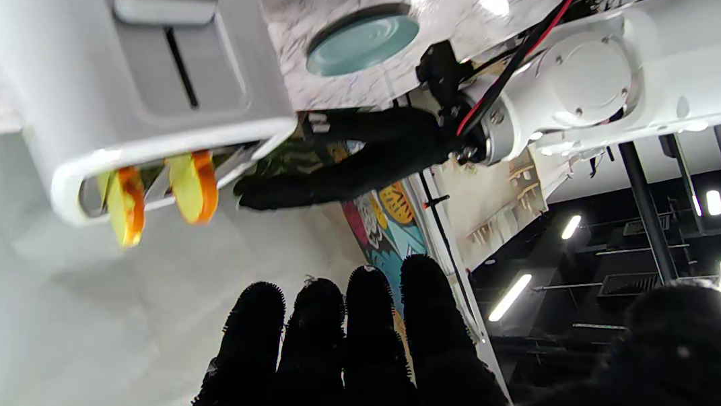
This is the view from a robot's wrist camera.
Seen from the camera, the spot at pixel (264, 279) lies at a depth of 92 cm.
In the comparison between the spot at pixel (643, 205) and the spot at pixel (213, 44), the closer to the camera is the spot at pixel (213, 44).
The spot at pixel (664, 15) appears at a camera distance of 26 cm.
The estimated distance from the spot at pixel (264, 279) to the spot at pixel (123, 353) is 31 cm.
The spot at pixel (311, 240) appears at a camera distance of 105 cm.
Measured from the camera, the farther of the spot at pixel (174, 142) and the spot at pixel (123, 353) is the spot at pixel (123, 353).
